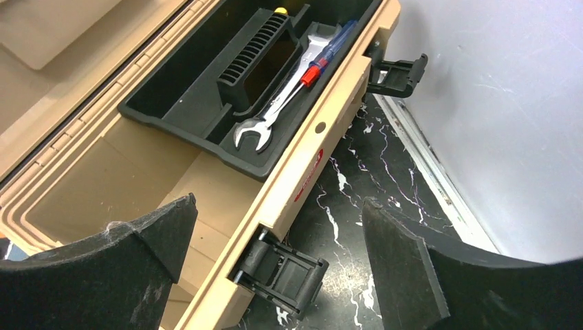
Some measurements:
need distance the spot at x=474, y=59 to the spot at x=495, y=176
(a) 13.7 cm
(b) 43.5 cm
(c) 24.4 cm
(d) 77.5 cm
(a) 13.7 cm
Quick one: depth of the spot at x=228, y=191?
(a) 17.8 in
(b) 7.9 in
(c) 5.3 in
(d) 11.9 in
(a) 17.8 in
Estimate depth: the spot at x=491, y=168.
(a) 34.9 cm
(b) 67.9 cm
(a) 34.9 cm
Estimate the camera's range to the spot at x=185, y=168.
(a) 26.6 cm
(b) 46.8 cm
(b) 46.8 cm
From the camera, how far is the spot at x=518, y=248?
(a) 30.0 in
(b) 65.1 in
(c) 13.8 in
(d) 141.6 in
(c) 13.8 in
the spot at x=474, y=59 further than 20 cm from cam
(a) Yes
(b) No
(a) Yes
